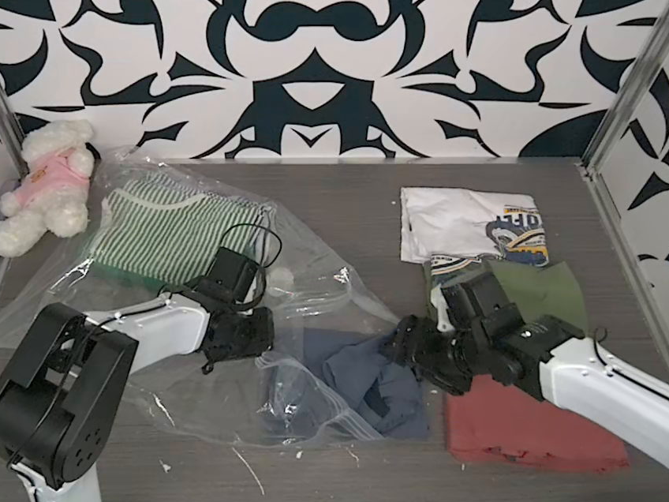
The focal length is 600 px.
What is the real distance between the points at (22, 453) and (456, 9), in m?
0.92
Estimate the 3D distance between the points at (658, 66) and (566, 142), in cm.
22.1
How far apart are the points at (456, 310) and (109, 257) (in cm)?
60.1
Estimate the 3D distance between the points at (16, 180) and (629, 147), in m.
1.20
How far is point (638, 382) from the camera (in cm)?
53.4
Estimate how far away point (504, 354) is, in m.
0.62
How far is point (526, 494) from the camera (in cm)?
82.9
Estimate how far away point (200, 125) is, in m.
1.20
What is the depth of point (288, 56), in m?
1.09
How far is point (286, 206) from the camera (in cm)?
110.9
